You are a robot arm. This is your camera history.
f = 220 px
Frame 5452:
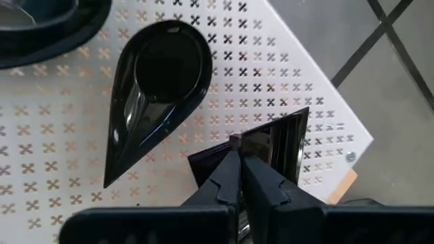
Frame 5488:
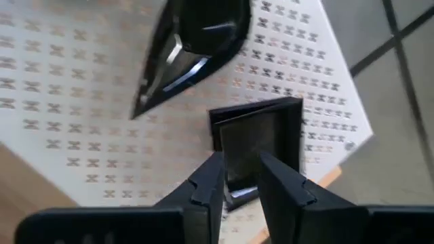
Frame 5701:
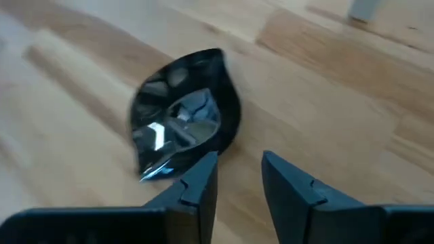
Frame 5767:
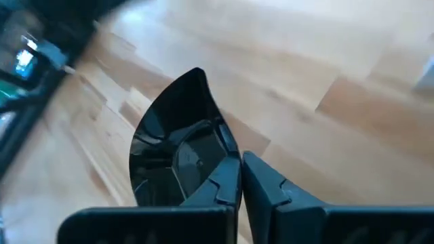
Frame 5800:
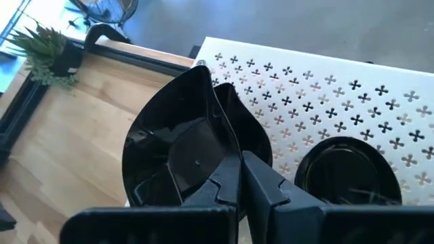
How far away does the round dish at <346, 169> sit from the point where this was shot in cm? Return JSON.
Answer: {"value_cm": 13.0}
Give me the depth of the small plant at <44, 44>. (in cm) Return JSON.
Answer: {"value_cm": 46.2}
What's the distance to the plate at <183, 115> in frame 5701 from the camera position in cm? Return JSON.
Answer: {"value_cm": 16.7}
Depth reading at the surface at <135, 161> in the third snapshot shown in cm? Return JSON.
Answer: {"value_cm": 19.6}
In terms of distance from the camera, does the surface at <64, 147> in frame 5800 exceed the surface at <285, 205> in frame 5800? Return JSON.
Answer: {"value": true}
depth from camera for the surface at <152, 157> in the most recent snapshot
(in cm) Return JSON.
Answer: {"value_cm": 15.8}
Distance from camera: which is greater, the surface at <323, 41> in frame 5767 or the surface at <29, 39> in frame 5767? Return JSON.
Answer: {"value": "surface at <29, 39> in frame 5767"}
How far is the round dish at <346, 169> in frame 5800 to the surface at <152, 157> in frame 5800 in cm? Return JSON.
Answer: {"value_cm": 12.7}
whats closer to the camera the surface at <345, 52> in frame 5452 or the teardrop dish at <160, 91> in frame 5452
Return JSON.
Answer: {"value": "teardrop dish at <160, 91> in frame 5452"}
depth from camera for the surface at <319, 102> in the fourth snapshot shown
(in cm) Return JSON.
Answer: {"value_cm": 19.9}
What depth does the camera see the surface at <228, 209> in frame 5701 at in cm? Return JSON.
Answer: {"value_cm": 16.6}
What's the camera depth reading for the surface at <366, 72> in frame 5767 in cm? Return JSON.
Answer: {"value_cm": 18.6}
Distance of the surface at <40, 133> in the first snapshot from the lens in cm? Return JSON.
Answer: {"value_cm": 12.8}
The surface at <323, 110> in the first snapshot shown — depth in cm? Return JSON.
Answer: {"value_cm": 18.3}
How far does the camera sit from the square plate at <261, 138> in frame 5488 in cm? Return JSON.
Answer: {"value_cm": 18.1}
